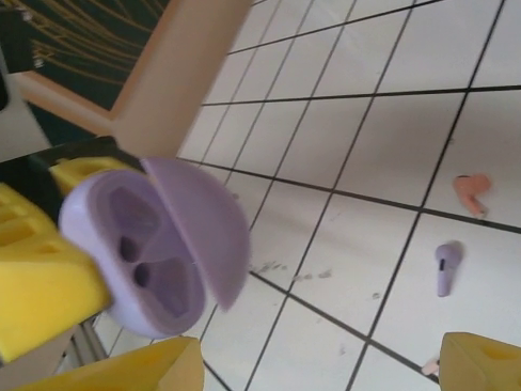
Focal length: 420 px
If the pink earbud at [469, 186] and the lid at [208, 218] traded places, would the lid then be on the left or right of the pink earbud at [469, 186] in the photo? right
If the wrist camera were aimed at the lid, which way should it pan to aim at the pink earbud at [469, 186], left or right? right
